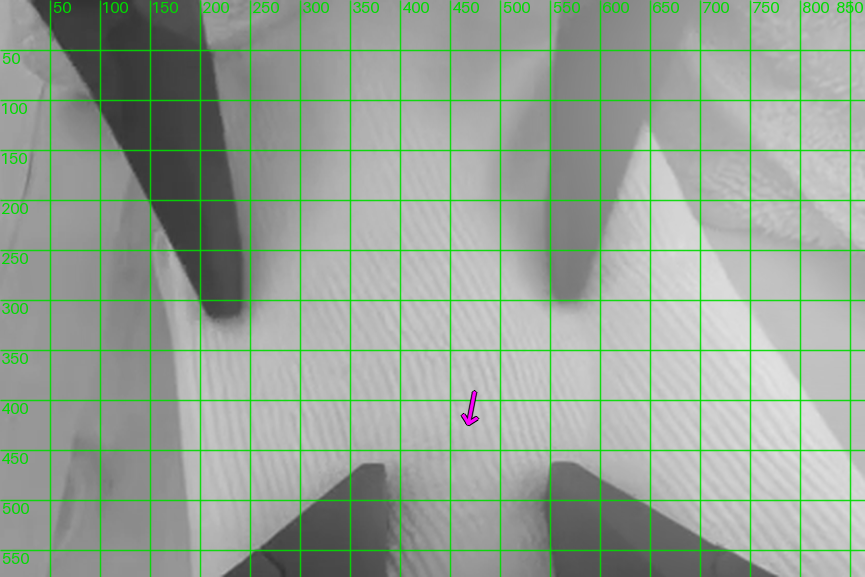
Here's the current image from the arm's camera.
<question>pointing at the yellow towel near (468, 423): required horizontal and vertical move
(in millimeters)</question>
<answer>left: 2, up: 8</answer>
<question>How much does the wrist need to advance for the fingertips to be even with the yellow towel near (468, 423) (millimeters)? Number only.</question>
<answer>7</answer>
